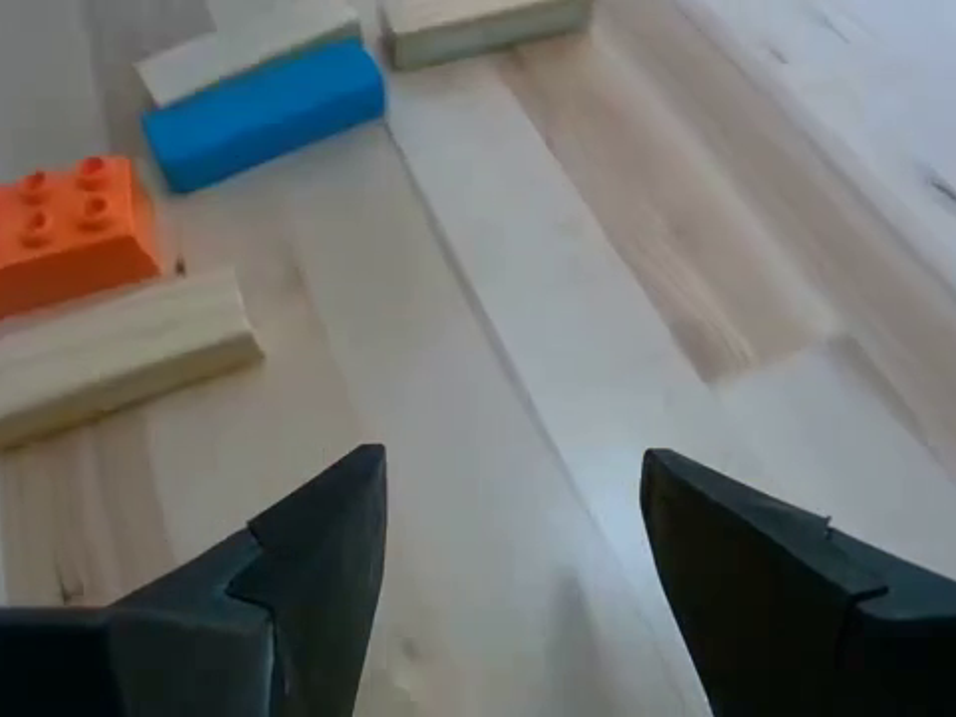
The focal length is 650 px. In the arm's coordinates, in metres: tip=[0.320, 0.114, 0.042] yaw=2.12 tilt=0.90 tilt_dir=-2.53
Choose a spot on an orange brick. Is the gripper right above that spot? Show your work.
Orange brick: pixel (14, 247)
Spot straight below the gripper: (522, 546)
Gap right in the picture: about -0.133 m
Gap up in the picture: about 0.074 m
Picture right, in the arm's axes = (cos(yaw), sin(yaw)) = (cos(2.12), sin(2.12)) = (-0.522, 0.853)
Picture up, in the arm's axes = (-sin(yaw), cos(yaw)) = (-0.853, -0.522)
Move = gap right * picture right + gap up * picture up = -0.133 * (-0.522, 0.853) + 0.074 * (-0.853, -0.522) = (0.006, -0.152) m
Goal = tip + move = (0.320, 0.114) + (0.006, -0.152) = (0.326, -0.038) m
Length of the move = sqrt(0.006^2 + (-0.152)^2) = 0.152 m
Lined up (within 0.02 m)? 0.152 >= 0.02, so no
